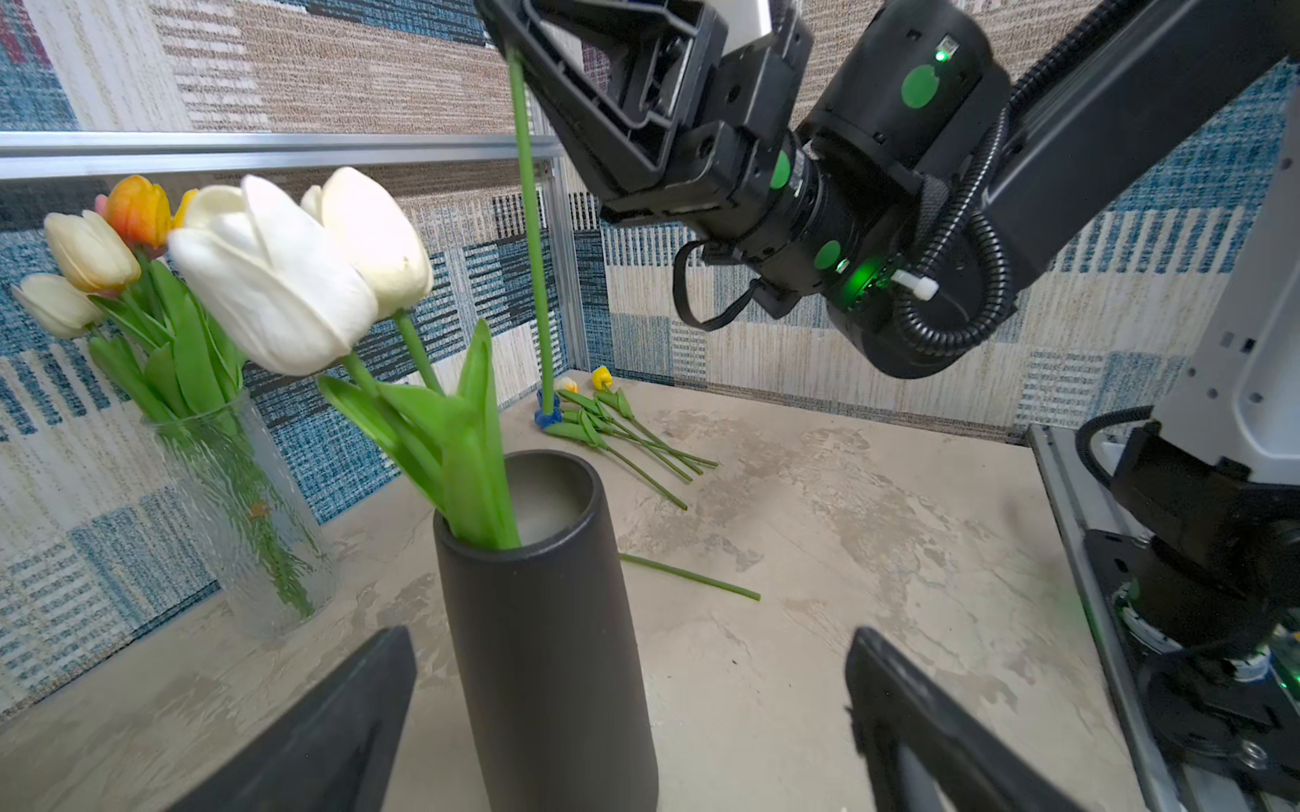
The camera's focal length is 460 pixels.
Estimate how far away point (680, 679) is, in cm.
34.1
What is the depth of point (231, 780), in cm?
5.8
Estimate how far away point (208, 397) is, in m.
0.346
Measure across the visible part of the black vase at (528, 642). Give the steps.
Real size ≈ 7.6 cm
Edges: (456, 657), (631, 622)
Size in pixels = √((631 − 456)² + (657 − 622)²) = 178 px
